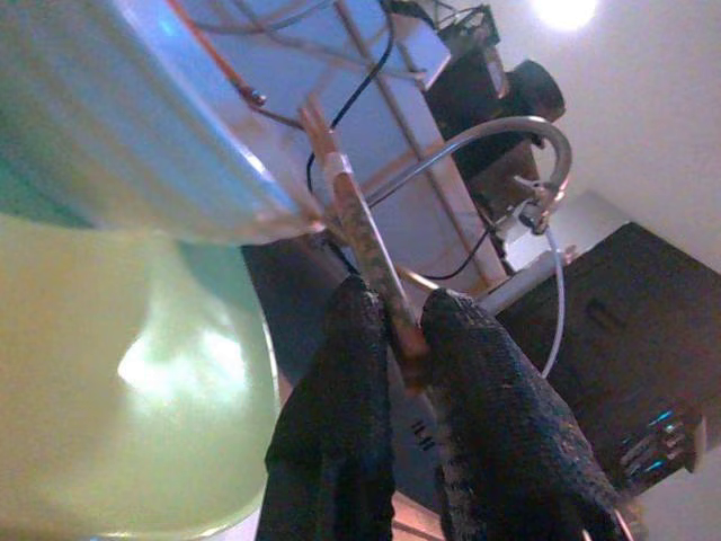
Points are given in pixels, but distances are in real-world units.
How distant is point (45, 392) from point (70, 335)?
0.074 feet

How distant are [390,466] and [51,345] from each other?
0.374 feet

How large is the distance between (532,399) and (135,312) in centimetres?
14.6

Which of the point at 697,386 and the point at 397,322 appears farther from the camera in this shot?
the point at 697,386

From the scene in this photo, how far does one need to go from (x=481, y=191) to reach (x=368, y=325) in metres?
0.748

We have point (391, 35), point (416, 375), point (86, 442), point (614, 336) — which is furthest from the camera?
point (614, 336)

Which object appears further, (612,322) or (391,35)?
(612,322)

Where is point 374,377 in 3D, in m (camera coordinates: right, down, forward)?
(0.002, 0.016, 0.070)

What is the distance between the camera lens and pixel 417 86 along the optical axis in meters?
0.575

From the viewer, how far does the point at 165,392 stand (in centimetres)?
15.5

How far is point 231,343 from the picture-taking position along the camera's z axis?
0.211m

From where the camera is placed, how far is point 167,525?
0.123 meters

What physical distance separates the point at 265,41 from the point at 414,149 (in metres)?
0.250

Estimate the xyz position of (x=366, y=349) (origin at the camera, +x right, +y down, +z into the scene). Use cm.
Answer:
(0.1, 1.3, 7.6)

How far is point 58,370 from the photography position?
4.93 inches

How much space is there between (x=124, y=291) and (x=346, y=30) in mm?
452

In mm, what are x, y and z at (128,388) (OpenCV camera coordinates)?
(-74, 37, 143)

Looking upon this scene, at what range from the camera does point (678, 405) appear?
1.976 feet

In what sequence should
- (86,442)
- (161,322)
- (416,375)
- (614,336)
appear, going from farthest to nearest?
(614,336) → (161,322) → (86,442) → (416,375)

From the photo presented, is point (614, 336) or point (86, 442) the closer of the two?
point (86, 442)

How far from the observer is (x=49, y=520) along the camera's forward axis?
0.097 meters

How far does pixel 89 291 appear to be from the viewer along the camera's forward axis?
0.493 feet

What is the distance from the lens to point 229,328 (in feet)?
0.710
